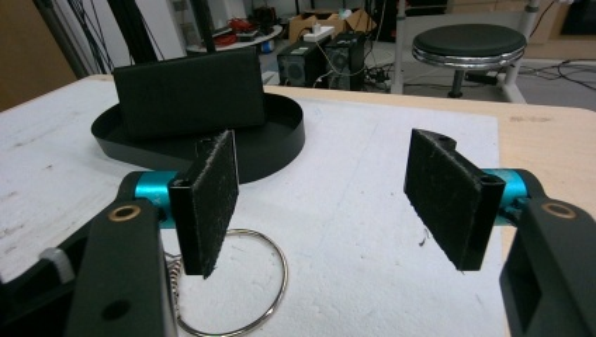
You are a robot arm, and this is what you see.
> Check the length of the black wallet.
Looks like 18.9 centimetres.
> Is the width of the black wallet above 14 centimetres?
Nope
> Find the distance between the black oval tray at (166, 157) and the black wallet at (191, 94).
The distance is about 10.4 centimetres.
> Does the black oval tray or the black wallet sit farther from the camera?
The black wallet lies farther out.
